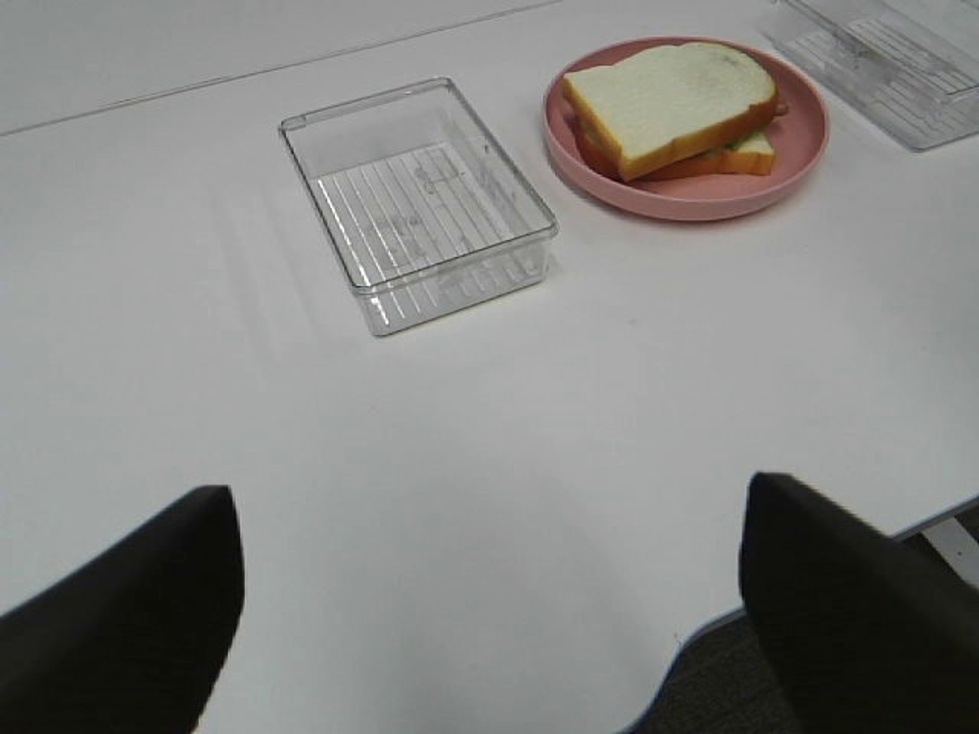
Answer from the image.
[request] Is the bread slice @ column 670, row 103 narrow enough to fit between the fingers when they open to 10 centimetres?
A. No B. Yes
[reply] A.
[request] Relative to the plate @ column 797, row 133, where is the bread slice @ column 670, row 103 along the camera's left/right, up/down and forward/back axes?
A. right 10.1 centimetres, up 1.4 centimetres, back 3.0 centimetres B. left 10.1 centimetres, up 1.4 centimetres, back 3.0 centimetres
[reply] B.
